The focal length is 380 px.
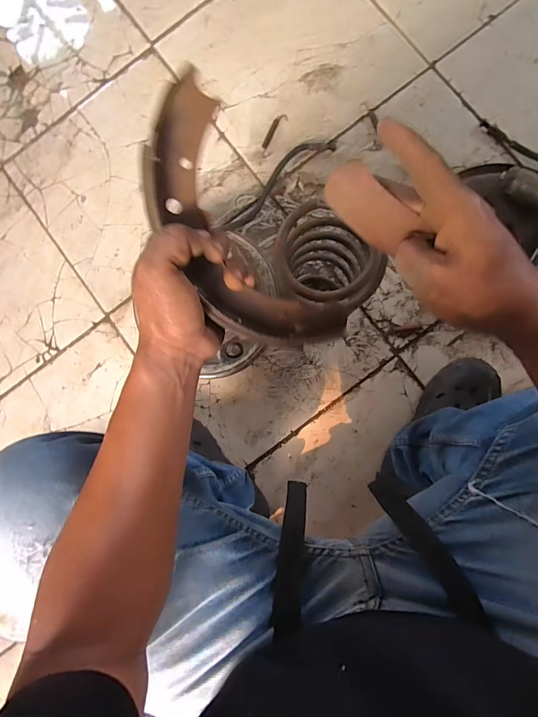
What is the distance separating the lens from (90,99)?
30.24 inches

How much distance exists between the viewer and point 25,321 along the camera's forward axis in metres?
0.758

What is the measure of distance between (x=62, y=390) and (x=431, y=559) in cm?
69.9

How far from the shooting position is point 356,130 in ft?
2.388

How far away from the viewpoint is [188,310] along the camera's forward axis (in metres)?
0.265

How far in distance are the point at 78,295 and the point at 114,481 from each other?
23.79 inches

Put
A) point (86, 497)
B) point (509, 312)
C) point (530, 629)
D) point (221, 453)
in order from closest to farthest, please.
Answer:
point (509, 312) < point (86, 497) < point (530, 629) < point (221, 453)

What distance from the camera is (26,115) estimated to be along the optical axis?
785 millimetres

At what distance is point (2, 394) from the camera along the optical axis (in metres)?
0.761

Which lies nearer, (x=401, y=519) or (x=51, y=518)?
(x=51, y=518)

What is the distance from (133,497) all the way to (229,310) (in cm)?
15.7

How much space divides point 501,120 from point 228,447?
796 millimetres

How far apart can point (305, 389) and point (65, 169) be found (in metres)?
0.664

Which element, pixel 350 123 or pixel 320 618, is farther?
pixel 350 123

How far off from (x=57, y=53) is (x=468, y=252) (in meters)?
0.966

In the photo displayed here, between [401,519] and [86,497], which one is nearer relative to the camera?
[86,497]

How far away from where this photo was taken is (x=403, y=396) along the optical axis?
701 millimetres

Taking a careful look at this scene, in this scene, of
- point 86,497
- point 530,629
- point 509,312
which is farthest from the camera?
point 530,629

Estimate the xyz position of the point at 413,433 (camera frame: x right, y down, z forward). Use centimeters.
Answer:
(22.3, 11.5, 57.9)

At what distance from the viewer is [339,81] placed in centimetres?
73.2

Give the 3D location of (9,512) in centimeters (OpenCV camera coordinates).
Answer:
(-19.3, 11.4, 27.8)

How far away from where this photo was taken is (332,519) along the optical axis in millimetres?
680

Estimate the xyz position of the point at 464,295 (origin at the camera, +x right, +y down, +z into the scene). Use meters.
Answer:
(0.118, -0.038, 0.226)
